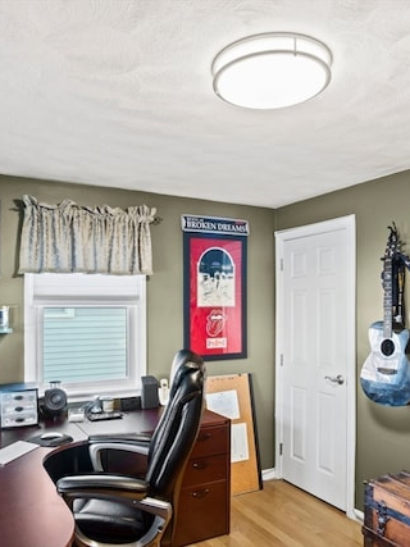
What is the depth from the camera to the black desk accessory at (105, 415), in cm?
299.4
